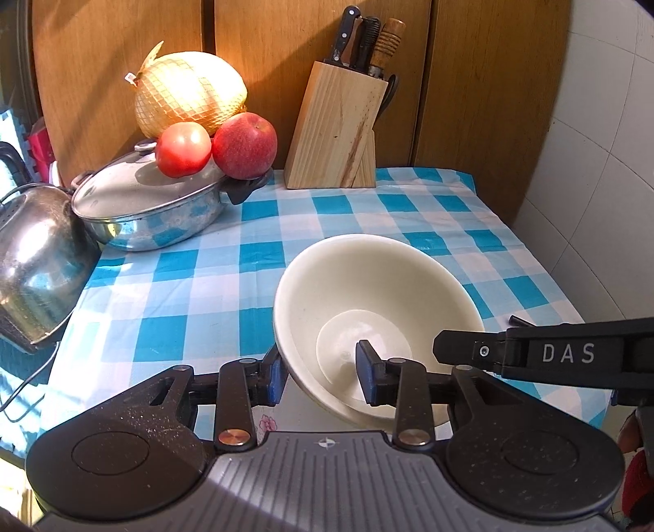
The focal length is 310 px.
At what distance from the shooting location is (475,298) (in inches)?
12.98

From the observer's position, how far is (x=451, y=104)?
491 mm

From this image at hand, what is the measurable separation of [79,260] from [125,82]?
1.044 feet

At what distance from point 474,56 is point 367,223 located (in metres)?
0.406

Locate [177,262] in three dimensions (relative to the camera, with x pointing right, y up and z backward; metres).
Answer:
(-0.185, 0.017, -0.348)

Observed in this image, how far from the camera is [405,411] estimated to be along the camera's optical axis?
0.071 metres

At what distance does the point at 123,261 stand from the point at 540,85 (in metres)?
0.862

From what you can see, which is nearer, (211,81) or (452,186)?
(211,81)

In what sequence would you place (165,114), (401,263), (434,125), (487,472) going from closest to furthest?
(487,472) < (401,263) < (165,114) < (434,125)

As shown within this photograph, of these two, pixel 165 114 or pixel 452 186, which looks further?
pixel 452 186

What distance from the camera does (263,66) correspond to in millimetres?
402

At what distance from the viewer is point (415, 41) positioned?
1.319 feet

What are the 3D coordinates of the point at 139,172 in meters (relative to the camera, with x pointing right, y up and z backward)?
(-0.237, 0.131, -0.320)

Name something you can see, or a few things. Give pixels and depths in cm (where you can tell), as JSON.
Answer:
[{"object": "kettle", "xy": [32, 262]}, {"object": "checked tablecloth", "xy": [184, 278], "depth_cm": 32.7}, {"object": "cream bowl", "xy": [368, 295], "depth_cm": 18.0}, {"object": "apple", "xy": [245, 145], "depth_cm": 31.0}, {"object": "knife block", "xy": [335, 131], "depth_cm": 43.7}, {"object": "lidded steel pan", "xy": [151, 208], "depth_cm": 28.9}]

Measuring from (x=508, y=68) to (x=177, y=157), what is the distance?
2.056ft

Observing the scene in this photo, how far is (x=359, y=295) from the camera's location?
0.585 ft

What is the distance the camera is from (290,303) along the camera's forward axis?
0.137 m

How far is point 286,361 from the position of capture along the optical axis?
11.4 centimetres
